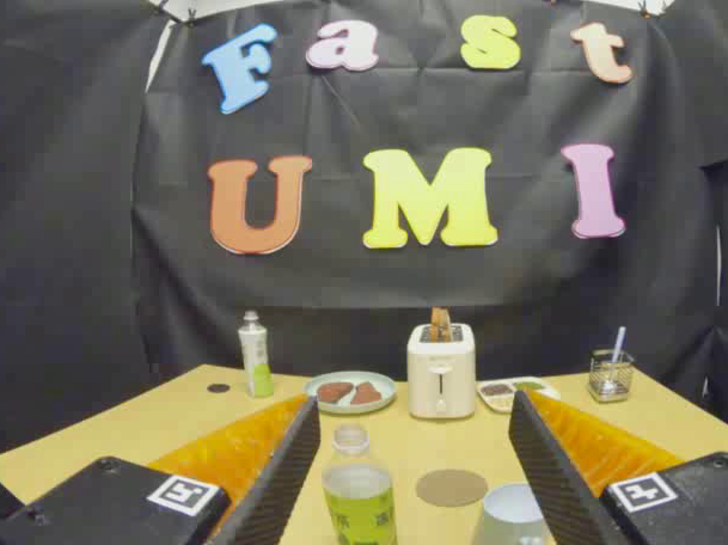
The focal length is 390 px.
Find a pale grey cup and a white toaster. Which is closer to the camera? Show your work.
Pale grey cup: pixel (513, 526), depth ~ 24.6 cm
White toaster: pixel (440, 369), depth ~ 65.9 cm
Comparison: 24.6 < 65.9
Closer: pale grey cup
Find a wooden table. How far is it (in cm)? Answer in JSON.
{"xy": [145, 424], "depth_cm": 46.9}
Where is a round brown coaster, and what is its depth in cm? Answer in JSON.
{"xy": [452, 488], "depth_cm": 41.0}
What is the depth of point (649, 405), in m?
0.617
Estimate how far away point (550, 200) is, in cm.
99.8
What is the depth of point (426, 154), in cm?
103.3
